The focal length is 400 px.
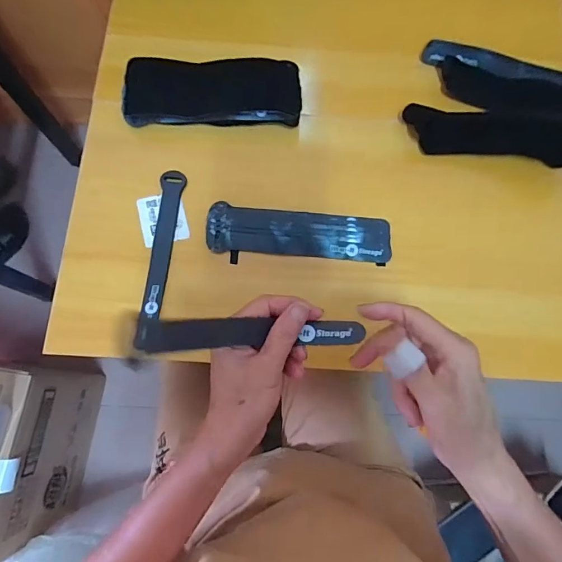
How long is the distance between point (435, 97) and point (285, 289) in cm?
30.2

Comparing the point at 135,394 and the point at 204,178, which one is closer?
the point at 204,178

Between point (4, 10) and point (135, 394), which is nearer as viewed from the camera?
point (4, 10)

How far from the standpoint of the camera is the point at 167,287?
0.419 meters

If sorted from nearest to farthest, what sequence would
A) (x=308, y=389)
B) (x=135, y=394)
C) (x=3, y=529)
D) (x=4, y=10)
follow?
(x=308, y=389), (x=3, y=529), (x=4, y=10), (x=135, y=394)

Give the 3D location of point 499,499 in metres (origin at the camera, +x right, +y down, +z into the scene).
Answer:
(0.141, 0.140, 0.256)

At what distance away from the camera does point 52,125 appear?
0.848 metres

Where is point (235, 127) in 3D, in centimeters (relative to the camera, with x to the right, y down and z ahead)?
(-5.3, -18.2, 47.1)

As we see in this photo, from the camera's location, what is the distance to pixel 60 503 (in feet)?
2.461

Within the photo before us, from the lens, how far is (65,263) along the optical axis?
16.55 inches

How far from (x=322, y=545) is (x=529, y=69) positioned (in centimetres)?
57.3

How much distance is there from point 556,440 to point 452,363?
82.1 centimetres

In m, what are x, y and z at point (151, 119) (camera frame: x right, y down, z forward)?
(-0.150, -0.187, 0.460)

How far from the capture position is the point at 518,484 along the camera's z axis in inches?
10.20

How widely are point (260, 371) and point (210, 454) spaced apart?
0.204 ft

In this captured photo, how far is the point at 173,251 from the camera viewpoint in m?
0.430

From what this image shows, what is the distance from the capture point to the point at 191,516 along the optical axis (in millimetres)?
274

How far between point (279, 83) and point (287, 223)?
173mm

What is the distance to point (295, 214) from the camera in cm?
44.9

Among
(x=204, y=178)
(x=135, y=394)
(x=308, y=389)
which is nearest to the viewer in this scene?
(x=204, y=178)

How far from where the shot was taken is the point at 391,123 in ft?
1.550

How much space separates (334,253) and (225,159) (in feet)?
0.557

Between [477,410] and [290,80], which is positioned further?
[290,80]
